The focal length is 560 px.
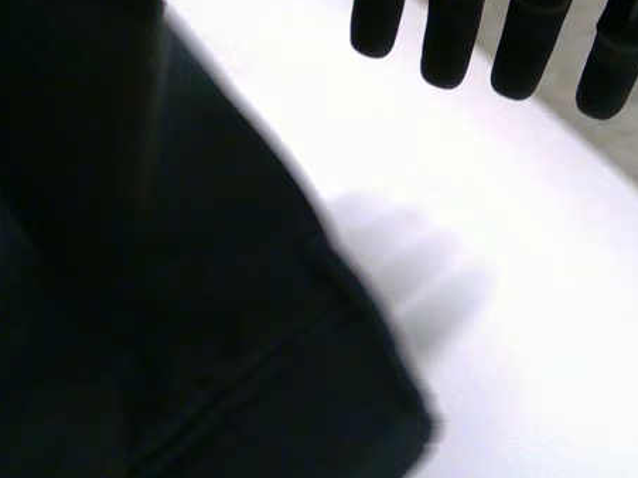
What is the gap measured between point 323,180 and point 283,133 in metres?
0.046

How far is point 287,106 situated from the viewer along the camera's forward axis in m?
0.418

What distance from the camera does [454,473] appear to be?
302 millimetres

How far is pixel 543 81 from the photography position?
579 mm

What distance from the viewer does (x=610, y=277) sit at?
1.440ft

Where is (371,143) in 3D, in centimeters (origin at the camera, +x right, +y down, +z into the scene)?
(4.1, -7.4, 42.8)

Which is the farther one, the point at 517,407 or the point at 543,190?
the point at 543,190

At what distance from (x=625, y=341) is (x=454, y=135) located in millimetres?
215

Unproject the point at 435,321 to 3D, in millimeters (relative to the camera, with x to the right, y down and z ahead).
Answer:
(75, 53, 354)

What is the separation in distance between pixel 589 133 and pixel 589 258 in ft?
0.604

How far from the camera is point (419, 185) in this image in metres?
0.420

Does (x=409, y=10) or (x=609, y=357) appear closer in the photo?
(x=609, y=357)

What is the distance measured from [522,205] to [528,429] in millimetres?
192

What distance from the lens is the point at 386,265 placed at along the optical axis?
0.366 meters

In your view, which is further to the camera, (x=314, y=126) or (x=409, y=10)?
(x=409, y=10)

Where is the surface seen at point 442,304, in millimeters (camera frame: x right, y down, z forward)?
(81, 43, 364)

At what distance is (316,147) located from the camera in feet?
1.327

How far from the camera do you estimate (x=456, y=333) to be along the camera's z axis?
0.354 m

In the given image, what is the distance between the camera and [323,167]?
396 millimetres

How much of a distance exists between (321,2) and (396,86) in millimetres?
115

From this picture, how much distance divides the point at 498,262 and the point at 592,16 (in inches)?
12.06
